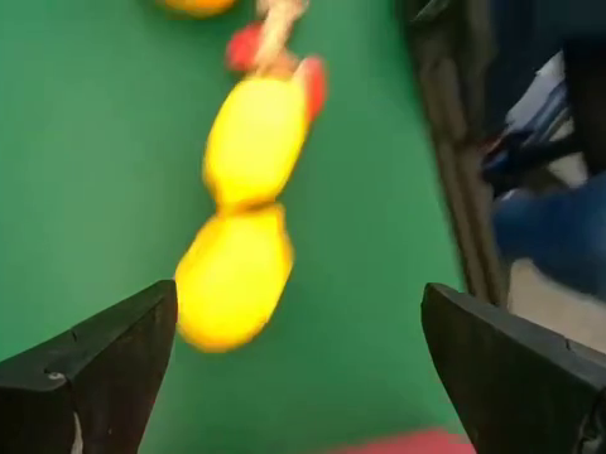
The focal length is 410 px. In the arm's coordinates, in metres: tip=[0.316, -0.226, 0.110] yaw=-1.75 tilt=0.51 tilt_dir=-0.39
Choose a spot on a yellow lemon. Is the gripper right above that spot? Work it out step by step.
Yellow lemon: at (234, 270)
Spot straight below the gripper: (254, 299)
Offset right in the picture ≈ -0.009 m
Offset up in the picture ≈ 0.013 m
Picture right, in the arm's axes = (cos(yaw), sin(yaw)) = (cos(-1.75), sin(-1.75)) = (-0.178, -0.984)
Picture up, in the arm's axes = (-sin(yaw), cos(yaw)) = (0.984, -0.178)
Move = offset right * picture right + offset up * picture up = -0.009 * (-0.178, -0.984) + 0.013 * (0.984, -0.178) = (0.014, 0.007) m
Target = tip + move = (0.316, -0.226) + (0.014, 0.007) = (0.330, -0.219) m
Distance to move = sqrt(0.014^2 + 0.007^2) = 0.016 m
Lined up (within 0.02 m)? 0.016 < 0.02, so yes
